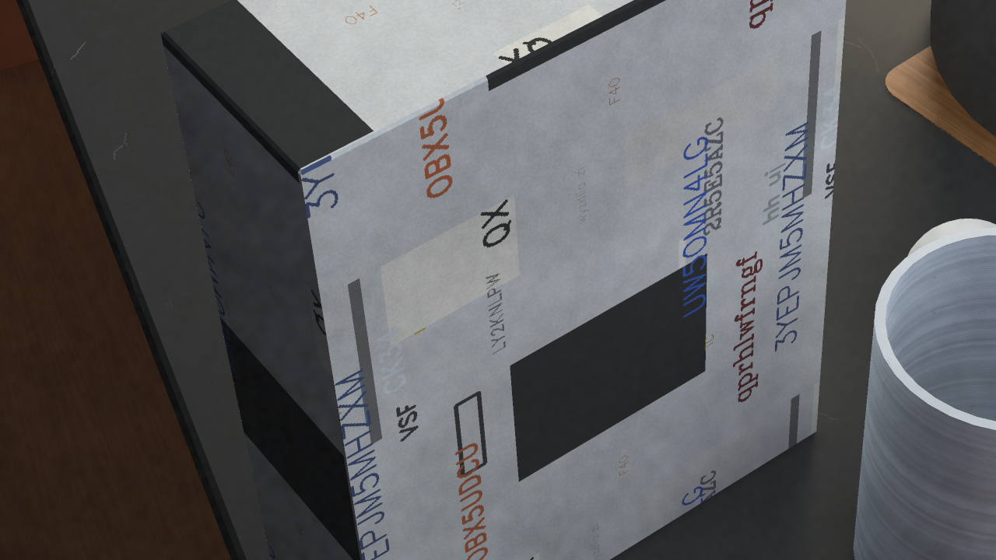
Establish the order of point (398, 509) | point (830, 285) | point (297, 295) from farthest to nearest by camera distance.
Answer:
1. point (830, 285)
2. point (398, 509)
3. point (297, 295)

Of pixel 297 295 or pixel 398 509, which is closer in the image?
pixel 297 295

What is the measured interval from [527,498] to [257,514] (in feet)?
0.356

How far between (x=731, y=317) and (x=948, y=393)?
0.079 metres

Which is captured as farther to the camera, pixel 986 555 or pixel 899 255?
pixel 899 255

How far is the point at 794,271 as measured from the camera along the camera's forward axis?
66.6 centimetres

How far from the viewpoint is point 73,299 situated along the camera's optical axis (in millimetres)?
1773

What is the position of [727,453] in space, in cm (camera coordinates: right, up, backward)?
(7.1, -5.3, -70.4)

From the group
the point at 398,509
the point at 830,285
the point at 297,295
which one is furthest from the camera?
the point at 830,285

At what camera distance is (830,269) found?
779 mm

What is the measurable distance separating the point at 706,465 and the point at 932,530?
0.087 m

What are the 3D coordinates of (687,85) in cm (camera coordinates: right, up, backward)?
(4.8, 5.0, -58.3)

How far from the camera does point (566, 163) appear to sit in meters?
0.572

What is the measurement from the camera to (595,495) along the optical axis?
67.2 centimetres

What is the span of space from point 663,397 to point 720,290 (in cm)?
3.7

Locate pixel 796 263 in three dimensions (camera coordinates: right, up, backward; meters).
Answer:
(0.086, 0.005, -0.664)

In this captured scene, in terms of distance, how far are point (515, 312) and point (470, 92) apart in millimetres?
81

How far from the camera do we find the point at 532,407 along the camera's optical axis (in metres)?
0.626

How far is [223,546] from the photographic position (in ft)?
5.243

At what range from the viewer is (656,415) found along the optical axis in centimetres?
66.6

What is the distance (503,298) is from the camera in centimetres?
58.9

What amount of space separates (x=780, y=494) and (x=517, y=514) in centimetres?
10.2

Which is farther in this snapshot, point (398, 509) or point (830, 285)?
point (830, 285)
